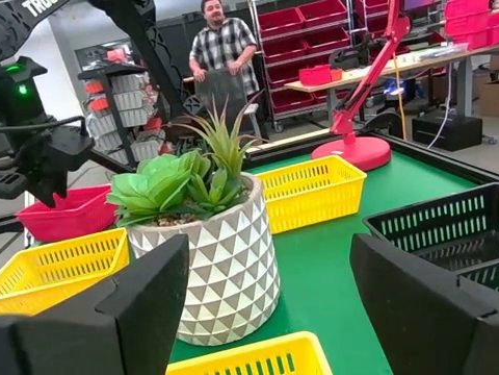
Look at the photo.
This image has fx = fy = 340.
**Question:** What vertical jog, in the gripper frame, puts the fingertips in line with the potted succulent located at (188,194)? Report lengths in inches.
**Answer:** 2.0 in down.

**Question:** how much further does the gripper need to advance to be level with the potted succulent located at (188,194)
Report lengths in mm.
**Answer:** About 173 mm.

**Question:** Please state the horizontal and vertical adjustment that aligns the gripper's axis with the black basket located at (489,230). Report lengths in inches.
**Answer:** 10.6 in to the right / 4.6 in down.

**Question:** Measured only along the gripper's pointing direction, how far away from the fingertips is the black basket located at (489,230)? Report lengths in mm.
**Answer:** About 232 mm.

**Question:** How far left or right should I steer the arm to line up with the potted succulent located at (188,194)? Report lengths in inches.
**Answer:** 2.1 in to the left.

